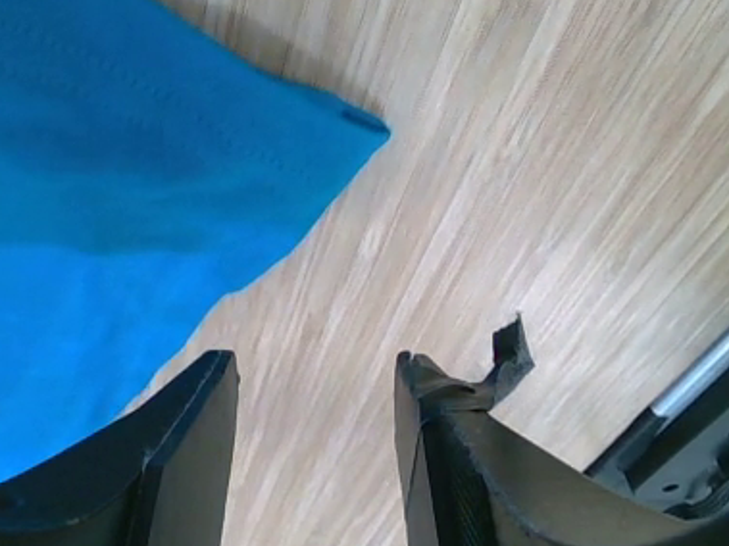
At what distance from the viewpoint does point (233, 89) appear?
0.457 feet

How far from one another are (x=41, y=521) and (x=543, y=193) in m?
0.140

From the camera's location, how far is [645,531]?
65 mm

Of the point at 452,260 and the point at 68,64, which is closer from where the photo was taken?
the point at 68,64

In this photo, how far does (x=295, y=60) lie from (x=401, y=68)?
21 mm

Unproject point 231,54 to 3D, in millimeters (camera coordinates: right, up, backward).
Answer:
(-24, 40, -137)

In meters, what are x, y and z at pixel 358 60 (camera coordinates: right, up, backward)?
(-0.001, 0.041, -0.145)

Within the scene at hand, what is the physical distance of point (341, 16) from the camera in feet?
0.452

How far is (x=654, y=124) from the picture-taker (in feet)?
0.549

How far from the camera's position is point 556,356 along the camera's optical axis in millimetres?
230

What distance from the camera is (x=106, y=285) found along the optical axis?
0.171 metres

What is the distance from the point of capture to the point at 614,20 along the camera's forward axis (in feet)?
0.481

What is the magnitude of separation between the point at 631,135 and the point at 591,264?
4.2 centimetres

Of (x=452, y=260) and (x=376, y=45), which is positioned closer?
(x=376, y=45)

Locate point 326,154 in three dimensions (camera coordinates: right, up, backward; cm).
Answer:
(-0.8, 2.4, -15.3)

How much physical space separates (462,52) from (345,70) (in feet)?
0.075

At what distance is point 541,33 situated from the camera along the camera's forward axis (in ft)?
0.481

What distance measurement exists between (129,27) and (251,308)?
84 mm

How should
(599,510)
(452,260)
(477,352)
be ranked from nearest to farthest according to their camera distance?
(599,510)
(452,260)
(477,352)

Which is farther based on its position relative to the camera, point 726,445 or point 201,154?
point 726,445

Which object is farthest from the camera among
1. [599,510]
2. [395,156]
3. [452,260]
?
[452,260]

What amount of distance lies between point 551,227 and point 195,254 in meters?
0.086

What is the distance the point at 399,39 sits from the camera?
143 mm
